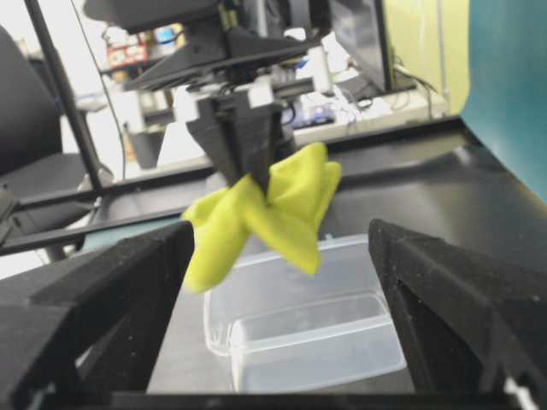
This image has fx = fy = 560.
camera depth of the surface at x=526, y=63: 71.5 cm
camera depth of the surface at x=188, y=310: 65.5 cm
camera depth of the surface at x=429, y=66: 261.9 cm
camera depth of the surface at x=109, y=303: 10.0 cm
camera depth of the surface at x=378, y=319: 48.6 cm
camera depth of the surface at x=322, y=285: 60.4 cm
